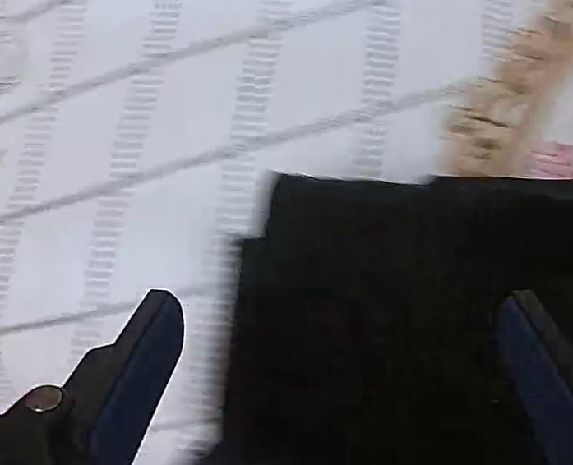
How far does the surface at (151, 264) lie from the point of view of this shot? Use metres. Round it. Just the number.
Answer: 0.22
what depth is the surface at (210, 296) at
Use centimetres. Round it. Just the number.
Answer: 22
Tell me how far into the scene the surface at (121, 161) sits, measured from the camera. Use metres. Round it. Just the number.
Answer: 0.23
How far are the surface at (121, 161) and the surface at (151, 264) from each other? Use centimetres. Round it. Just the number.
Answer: 5
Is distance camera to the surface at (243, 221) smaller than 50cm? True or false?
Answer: true
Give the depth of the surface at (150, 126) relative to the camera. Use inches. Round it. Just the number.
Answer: 9
